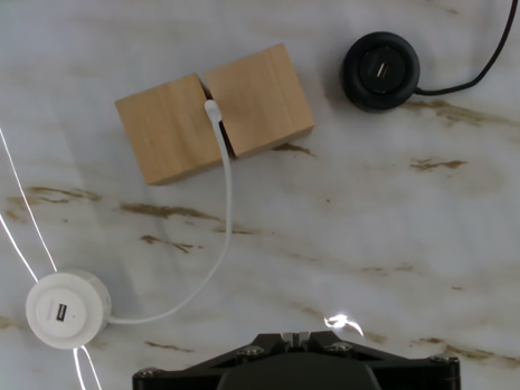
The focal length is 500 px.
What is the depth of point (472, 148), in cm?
41.5
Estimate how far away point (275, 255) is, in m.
0.412
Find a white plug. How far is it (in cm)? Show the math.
Location: (67, 300)
Endpoints: (38, 337), (97, 278)
Size in pixels = √((97 − 38)² + (337 − 278)²) = 83 px
True size ≈ 6.1 cm
Distance = focal length × true size / size in pixels = 500 × 6.1 / 83 = 36.7 cm
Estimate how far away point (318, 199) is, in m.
0.411
